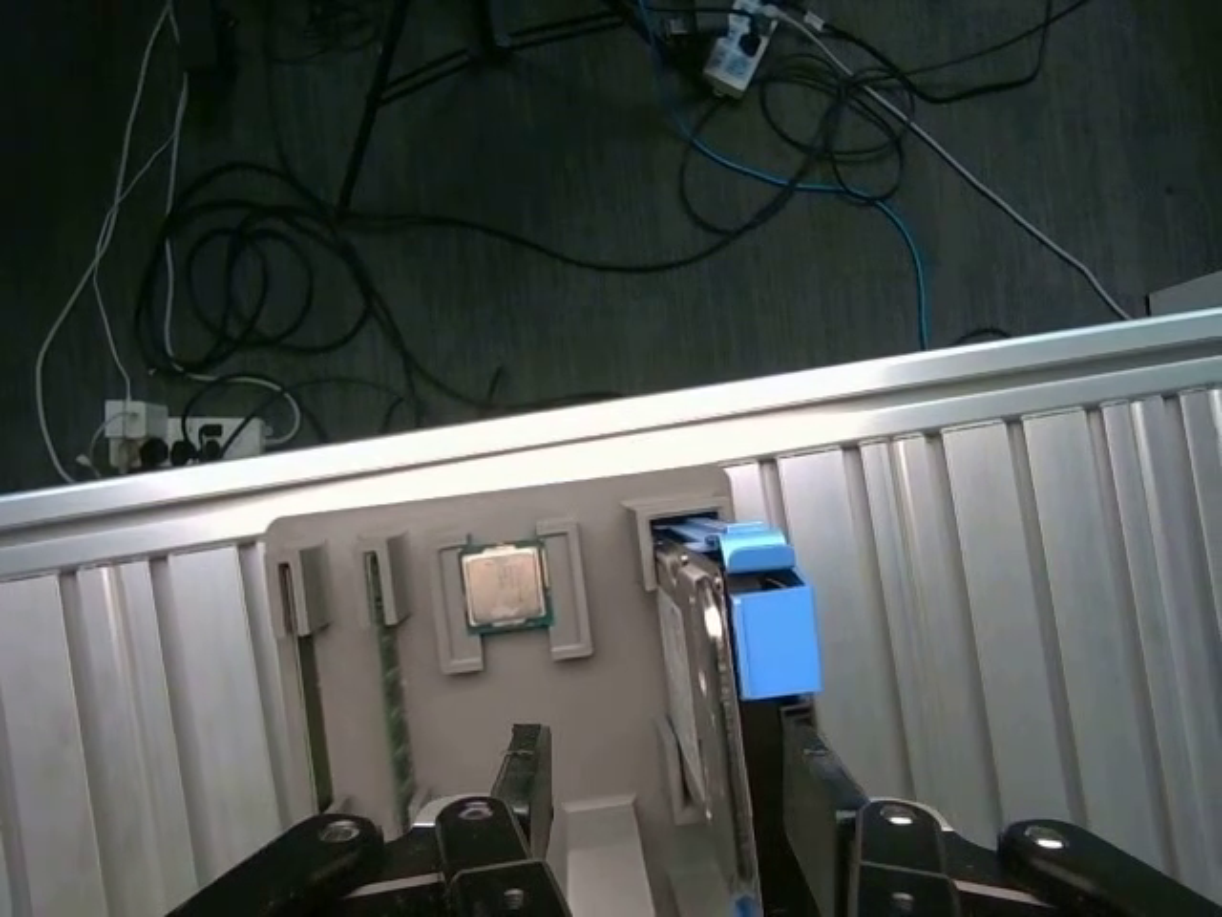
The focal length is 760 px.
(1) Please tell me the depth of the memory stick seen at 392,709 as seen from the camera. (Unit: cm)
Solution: 30.8 centimetres or so.
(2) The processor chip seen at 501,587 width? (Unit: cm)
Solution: I'd estimate 3.5 centimetres.
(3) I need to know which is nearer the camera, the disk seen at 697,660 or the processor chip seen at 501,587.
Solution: The disk.
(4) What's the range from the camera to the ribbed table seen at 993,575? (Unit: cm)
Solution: I'd estimate 34.6 centimetres.
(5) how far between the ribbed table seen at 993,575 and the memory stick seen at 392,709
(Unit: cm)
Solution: Around 27.3 centimetres, point to point.
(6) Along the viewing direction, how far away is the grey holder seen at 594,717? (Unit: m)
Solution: 0.330 metres from the camera.
